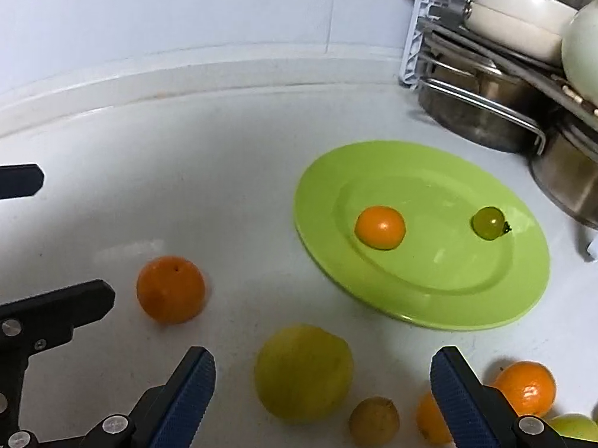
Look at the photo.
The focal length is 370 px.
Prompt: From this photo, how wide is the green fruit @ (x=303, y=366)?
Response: It measures about 4.6 centimetres.

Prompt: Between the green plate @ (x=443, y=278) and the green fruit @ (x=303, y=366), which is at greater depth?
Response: The green plate sits farther back.

